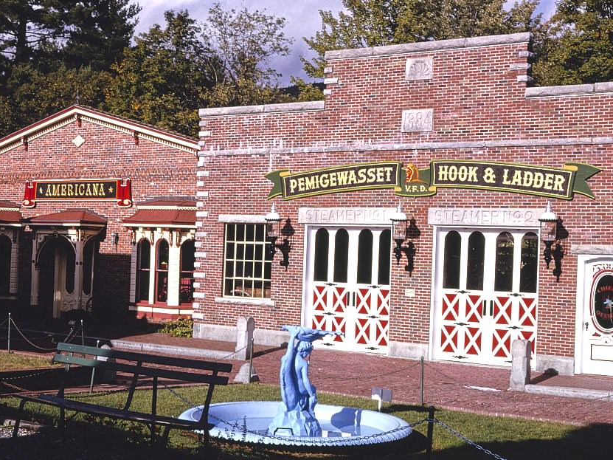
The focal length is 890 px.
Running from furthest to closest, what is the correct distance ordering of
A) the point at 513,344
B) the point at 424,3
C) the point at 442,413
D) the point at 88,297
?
the point at 424,3 > the point at 88,297 > the point at 513,344 > the point at 442,413

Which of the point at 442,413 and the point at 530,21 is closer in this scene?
the point at 442,413

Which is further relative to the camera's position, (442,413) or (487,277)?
(487,277)

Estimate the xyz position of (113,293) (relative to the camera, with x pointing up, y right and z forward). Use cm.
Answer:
(-184, -561, 2577)

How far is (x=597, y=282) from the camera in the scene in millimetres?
17676

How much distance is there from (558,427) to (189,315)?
13822 millimetres

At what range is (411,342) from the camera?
19525 millimetres

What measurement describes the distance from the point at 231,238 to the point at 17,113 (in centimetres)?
3025

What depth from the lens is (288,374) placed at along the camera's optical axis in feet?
36.2

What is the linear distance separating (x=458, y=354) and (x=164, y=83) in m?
29.2

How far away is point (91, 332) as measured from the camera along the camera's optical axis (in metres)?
22.9

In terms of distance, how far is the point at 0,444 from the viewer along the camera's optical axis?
32.2 ft

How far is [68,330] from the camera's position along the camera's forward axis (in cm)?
2318

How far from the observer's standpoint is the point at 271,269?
70.5 feet

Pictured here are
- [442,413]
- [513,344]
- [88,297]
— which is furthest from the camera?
[88,297]

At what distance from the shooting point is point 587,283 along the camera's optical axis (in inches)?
699

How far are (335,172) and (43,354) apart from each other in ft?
25.0

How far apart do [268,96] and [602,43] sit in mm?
16700

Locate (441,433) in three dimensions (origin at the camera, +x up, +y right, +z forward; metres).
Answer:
(-2.65, 1.76, 11.64)

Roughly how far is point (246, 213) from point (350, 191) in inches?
114

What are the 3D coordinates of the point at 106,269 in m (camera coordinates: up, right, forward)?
(-1.17, -5.85, 25.98)

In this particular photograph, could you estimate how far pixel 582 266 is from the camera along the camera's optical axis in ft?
58.3

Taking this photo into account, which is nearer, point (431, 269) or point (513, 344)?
point (513, 344)
